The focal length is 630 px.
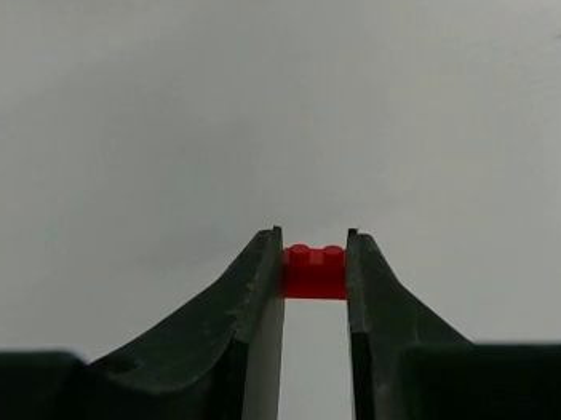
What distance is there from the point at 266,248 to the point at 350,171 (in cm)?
16.6

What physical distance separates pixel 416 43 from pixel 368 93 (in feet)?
0.099

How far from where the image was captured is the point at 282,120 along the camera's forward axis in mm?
286

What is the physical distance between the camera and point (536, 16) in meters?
0.242

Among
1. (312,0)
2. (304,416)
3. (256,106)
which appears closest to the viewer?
(312,0)

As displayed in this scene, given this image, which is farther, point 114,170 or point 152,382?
point 114,170

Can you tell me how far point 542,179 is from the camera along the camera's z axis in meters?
0.272

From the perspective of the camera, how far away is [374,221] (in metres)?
0.298

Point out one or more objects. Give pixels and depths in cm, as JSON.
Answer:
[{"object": "red lego", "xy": [314, 270], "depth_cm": 14.3}]

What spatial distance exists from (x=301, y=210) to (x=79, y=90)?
0.389ft

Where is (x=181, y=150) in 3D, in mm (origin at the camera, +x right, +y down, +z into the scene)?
(-46, -29, 304)

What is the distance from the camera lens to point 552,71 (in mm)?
250

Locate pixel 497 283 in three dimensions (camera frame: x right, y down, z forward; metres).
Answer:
(0.106, 0.036, 0.299)

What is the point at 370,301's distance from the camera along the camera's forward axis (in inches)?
3.84

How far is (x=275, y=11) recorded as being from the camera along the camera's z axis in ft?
0.868

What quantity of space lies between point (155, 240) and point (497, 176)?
173 mm

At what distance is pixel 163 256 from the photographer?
1.090ft

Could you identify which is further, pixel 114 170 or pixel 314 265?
pixel 114 170
